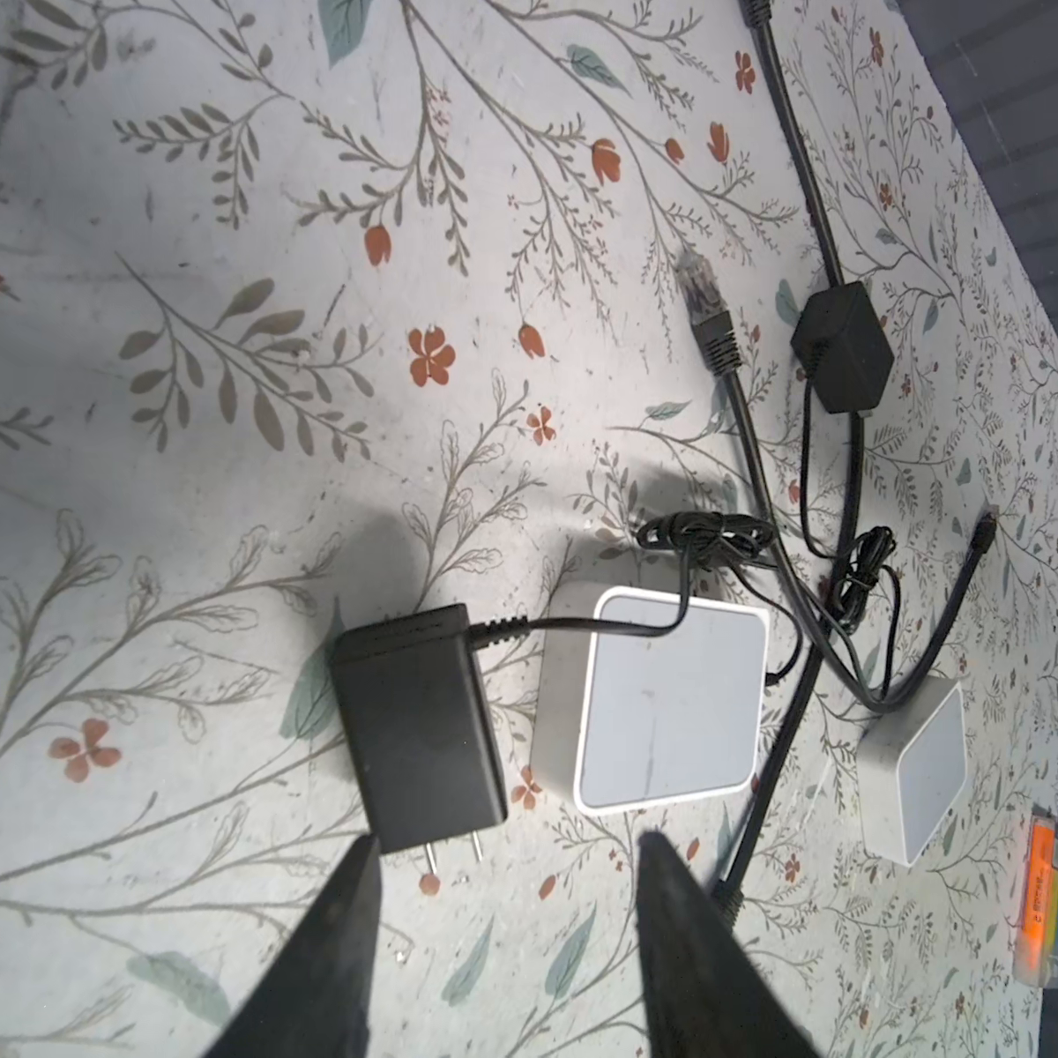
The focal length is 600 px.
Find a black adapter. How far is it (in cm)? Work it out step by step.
Position in the image: (404, 666)
Endpoints: (349, 744), (487, 714)
Apparent size = √((487 - 349)² + (744 - 714)²) = 141 px
Physical size ≈ 3.4 cm
Depth = focal length × physical size / apparent size = 600 × 3.4 / 141 = 14.5 cm
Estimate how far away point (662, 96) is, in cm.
23.5
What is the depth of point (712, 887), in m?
0.27
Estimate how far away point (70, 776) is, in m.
0.13
